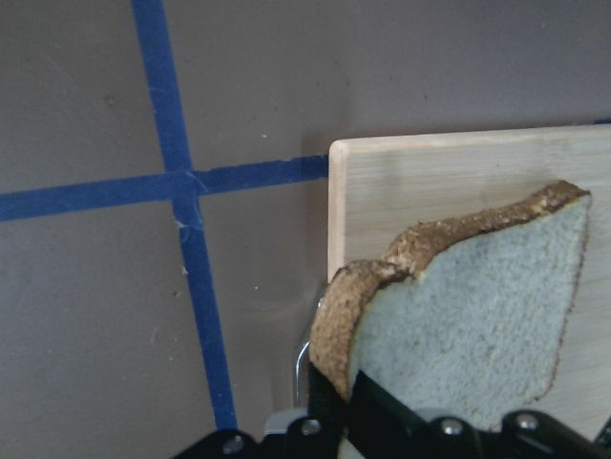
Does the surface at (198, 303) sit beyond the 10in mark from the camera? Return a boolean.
false
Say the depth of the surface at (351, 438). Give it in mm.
121
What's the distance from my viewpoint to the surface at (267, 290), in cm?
19.7
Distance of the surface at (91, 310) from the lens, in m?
0.181
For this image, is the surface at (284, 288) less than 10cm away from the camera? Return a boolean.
false
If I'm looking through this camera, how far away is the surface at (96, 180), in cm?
16.3
